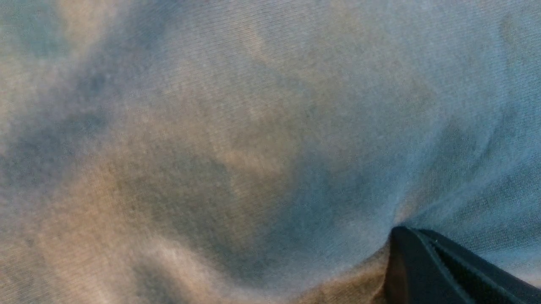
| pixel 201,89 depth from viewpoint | 8.9 cm |
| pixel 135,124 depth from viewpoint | 8.9 cm |
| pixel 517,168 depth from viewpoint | 10.7 cm |
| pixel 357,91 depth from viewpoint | 9.5 cm |
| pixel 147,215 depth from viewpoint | 9.3 cm |
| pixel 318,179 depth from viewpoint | 9.7 cm |
